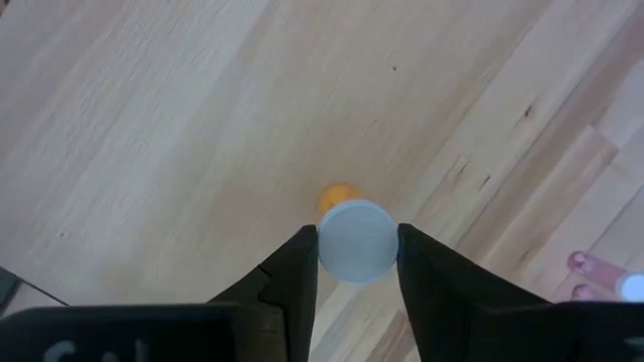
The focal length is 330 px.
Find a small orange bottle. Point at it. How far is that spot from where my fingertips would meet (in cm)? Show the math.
Where the fingertips would meet: pixel (355, 241), depth ≈ 11.0 cm
Small orange bottle: pixel (354, 236), depth ≈ 10.2 cm
Ahead = object depth − fingertip depth = 10.2 − 11.0 = -0.8 cm
Right of the fingertips ≈ -0.1 cm
Down from the fingertips ≈ -0.3 cm
Distance = √(ahead² + right² + down²) = √((-0.8)² + (-0.1)² + (-0.3)²) = 0.9 cm
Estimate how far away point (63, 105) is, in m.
0.148
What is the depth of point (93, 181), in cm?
15.3
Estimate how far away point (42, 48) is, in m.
0.145
